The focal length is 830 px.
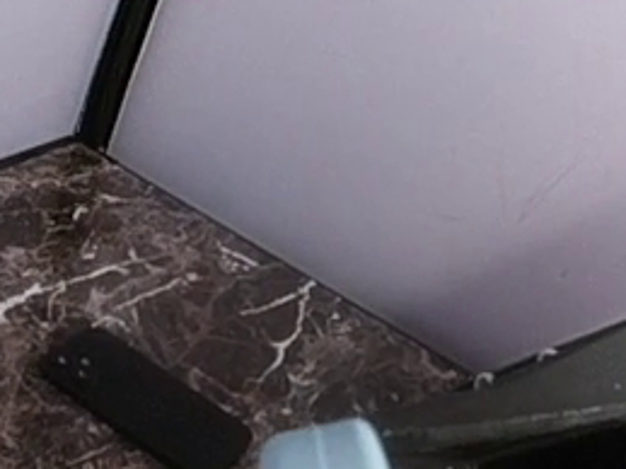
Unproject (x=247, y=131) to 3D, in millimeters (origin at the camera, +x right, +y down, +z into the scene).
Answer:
(-69, -108, 871)

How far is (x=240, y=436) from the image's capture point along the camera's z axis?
1.824 feet

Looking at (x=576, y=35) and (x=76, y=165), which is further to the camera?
(x=76, y=165)

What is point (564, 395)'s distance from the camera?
0.161 m

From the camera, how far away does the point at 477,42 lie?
0.748 m

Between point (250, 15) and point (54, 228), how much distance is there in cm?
30.0

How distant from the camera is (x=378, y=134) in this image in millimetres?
812

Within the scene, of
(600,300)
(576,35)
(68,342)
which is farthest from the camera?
(600,300)

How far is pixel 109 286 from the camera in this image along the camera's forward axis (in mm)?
658

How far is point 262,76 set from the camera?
2.779ft

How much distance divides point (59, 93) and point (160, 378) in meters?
0.399

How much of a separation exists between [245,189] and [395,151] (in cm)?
17.5

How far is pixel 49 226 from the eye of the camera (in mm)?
700

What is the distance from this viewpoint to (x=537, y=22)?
0.721 meters

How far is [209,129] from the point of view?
890 millimetres

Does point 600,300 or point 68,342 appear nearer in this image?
point 68,342

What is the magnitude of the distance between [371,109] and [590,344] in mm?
658

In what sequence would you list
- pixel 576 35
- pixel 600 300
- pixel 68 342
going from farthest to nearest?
pixel 600 300
pixel 576 35
pixel 68 342

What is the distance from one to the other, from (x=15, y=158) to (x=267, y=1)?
0.291 meters

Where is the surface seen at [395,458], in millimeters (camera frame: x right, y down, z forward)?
(15, 42, 152)

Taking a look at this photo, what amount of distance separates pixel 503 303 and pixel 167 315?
342mm

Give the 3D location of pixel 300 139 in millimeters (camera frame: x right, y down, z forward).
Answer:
(-13, -98, 849)
